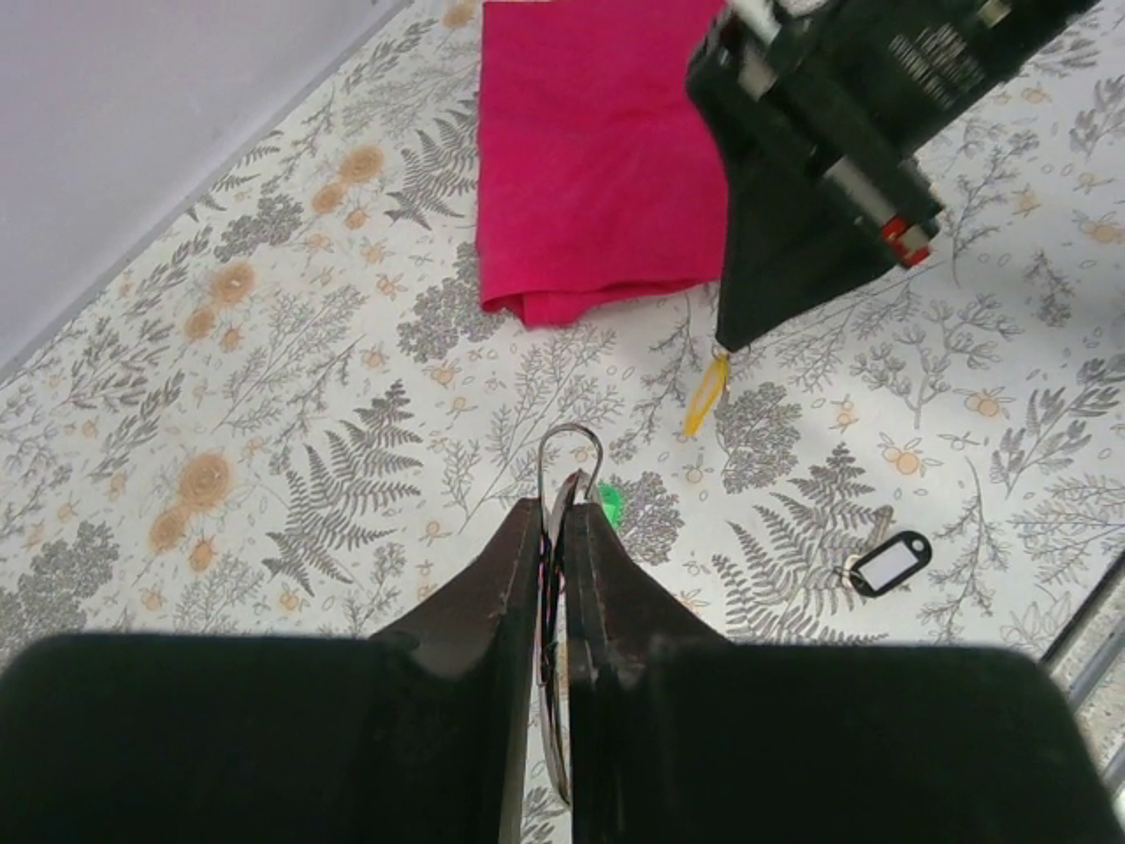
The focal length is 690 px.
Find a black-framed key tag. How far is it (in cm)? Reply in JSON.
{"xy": [904, 554], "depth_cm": 37.2}
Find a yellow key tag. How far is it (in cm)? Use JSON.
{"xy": [716, 373], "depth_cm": 43.6}
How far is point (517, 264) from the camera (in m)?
0.470
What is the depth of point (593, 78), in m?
0.527
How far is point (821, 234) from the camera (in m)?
0.255
